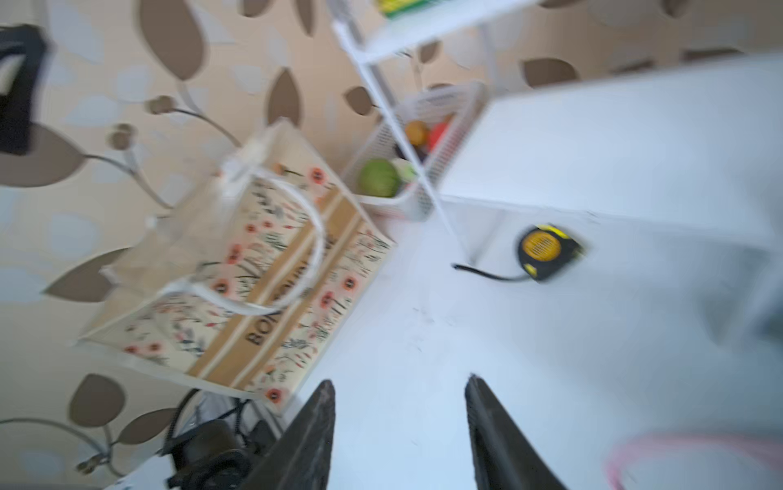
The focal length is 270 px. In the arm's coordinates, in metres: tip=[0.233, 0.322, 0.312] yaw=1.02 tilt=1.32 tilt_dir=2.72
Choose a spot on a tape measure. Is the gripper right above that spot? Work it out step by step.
Tape measure: at (547, 249)
Spot straight below the gripper: below the picture
Gap right in the picture ~ 0.106 m
Gap up in the picture ~ 0.227 m
Picture right, in the arm's axes = (cos(yaw), sin(yaw)) = (cos(1.02), sin(1.02)) = (0.523, 0.852)
Picture up, in the arm's axes = (-sin(yaw), cos(yaw)) = (-0.852, 0.523)
Move = gap right * picture right + gap up * picture up = 0.106 * (0.523, 0.852) + 0.227 * (-0.852, 0.523) = (-0.138, 0.209) m
New position = tip + move = (0.233, 0.322) + (-0.138, 0.209) = (0.095, 0.531) m
Distance to move = sqrt((-0.138)**2 + 0.209**2) = 0.250 m
Lined up (within 0.02 m)? 0.250 >= 0.02, so no
